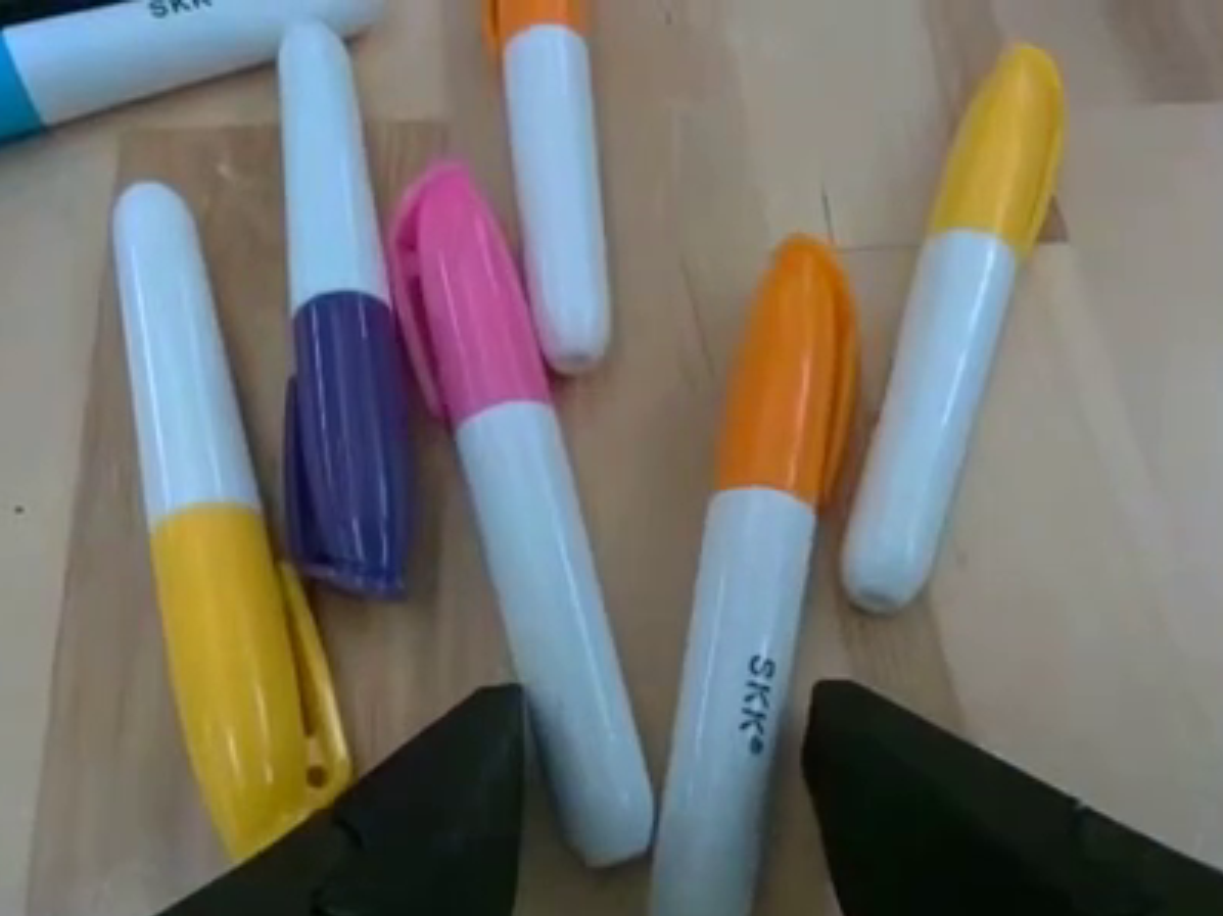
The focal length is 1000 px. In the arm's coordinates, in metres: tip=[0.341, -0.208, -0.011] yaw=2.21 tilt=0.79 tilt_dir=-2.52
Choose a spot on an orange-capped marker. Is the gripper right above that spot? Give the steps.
Orange-capped marker: at (740, 614)
Where the gripper would land: (677, 734)
Offset right in the picture ≈ 0.006 m
Offset up in the picture ≈ 0.010 m
Picture right, in the arm's axes = (cos(yaw), sin(yaw)) = (cos(2.21), sin(2.21)) = (-0.597, 0.803)
Picture up, in the arm's axes = (-sin(yaw), cos(yaw)) = (-0.803, -0.597)
Move = offset right × picture right + offset up × picture up = 0.006 × (-0.597, 0.803) + 0.010 × (-0.803, -0.597) = (-0.012, -0.001) m
Target = tip + move = (0.341, -0.208) + (-0.012, -0.001) = (0.329, -0.209) m
Length of the move = √((-0.012)² + (-0.001)²) = 0.012 m
Lined up (within 0.02 m)? 0.012 < 0.02, so yes
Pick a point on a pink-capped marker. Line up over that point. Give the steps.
Pink-capped marker: at (516, 525)
Where the gripper would land: (677, 734)
Offset right in the picture ≈ -0.018 m
Offset up in the picture ≈ 0.021 m
Picture right, in the arm's axes = (cos(yaw), sin(yaw)) = (cos(2.21), sin(2.21)) = (-0.597, 0.803)
Picture up, in the arm's axes = (-sin(yaw), cos(yaw)) = (-0.803, -0.597)
Move = offset right × picture right + offset up × picture up = -0.018 × (-0.597, 0.803) + 0.021 × (-0.803, -0.597) = (-0.006, -0.027) m
Target = tip + move = (0.341, -0.208) + (-0.006, -0.027) = (0.335, -0.235) m
Length of the move = √((-0.006)² + (-0.027)²) = 0.028 m
Lined up before the move (within 0.02 m)? 0.028 ≥ 0.02, so no
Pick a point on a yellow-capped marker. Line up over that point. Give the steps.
Yellow-capped marker: at (222, 583)
Where the gripper would land: (677, 734)
Offset right in the picture ≈ -0.049 m
Offset up in the picture ≈ 0.013 m
Picture right, in the arm's axes = (cos(yaw), sin(yaw)) = (cos(2.21), sin(2.21)) = (-0.597, 0.803)
Picture up, in the arm's axes = (-sin(yaw), cos(yaw)) = (-0.803, -0.597)
Move = offset right × picture right + offset up × picture up = -0.049 × (-0.597, 0.803) + 0.013 × (-0.803, -0.597) = (0.019, -0.047) m
Target = tip + move = (0.341, -0.208) + (0.019, -0.047) = (0.360, -0.255) m
Length of the move = √(0.019² + (-0.047)²) = 0.051 m
Lined up before the move (within 0.02 m)? 0.051 ≥ 0.02, so no
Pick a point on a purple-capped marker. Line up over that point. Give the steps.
Purple-capped marker: at (335, 399)
Where the gripper would land: (677, 734)
Offset right in the picture ≈ -0.039 m
Offset up in the picture ≈ 0.035 m
Picture right, in the arm's axes = (cos(yaw), sin(yaw)) = (cos(2.21), sin(2.21)) = (-0.597, 0.803)
Picture up, in the arm's axes = (-sin(yaw), cos(yaw)) = (-0.803, -0.597)
Move = offset right × picture right + offset up × picture up = -0.039 × (-0.597, 0.803) + 0.035 × (-0.803, -0.597) = (-0.005, -0.052) m
Target = tip + move = (0.341, -0.208) + (-0.005, -0.052) = (0.336, -0.260) m
Length of the move = √((-0.005)² + (-0.052)²) = 0.052 m
Lined up before the move (within 0.02 m)? 0.052 ≥ 0.02, so no
